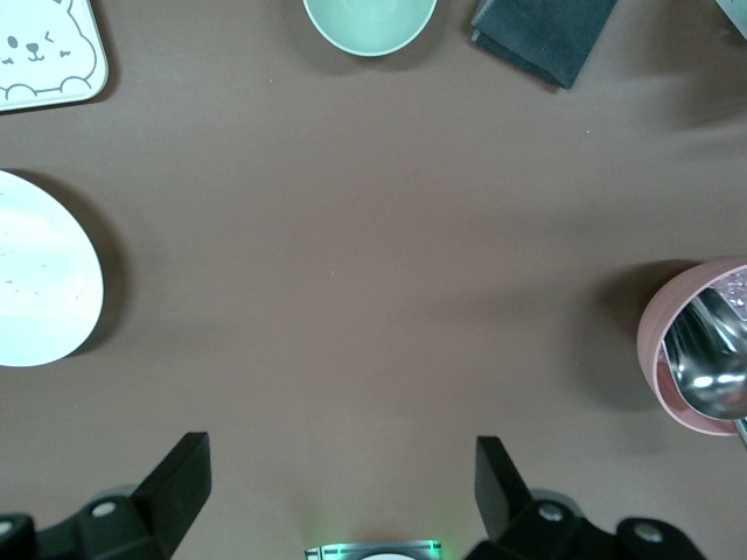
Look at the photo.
What's the image-vertical offset of the pink cup from the gripper's line in the wrist camera in centimeters?
=> 0.5 centimeters up
Before grasping the pink cup, should you move the gripper right? (Y/N)
=> Y
I need the approach-axis distance from the fingertips to the pink cup. Use centimeters.
=> 30.0 centimeters
